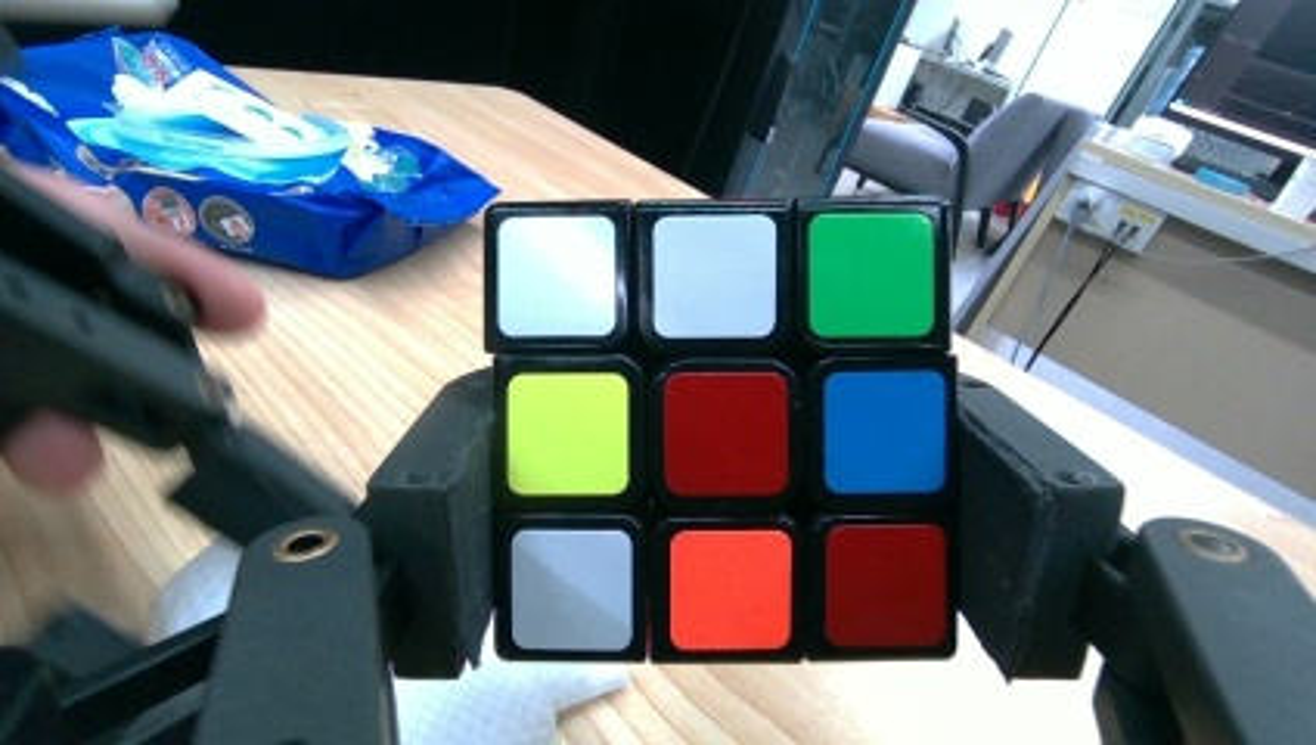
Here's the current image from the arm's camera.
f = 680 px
I'm about to grab the scrambled plastic colour-tiled puzzle cube at <718, 333>. How wide is it in m? Format: JSON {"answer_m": 0.056}
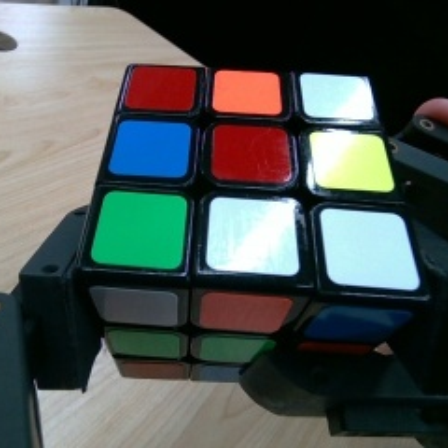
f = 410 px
I'm about to grab the multicoloured puzzle cube at <249, 251>. How wide is it in m? Format: JSON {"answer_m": 0.056}
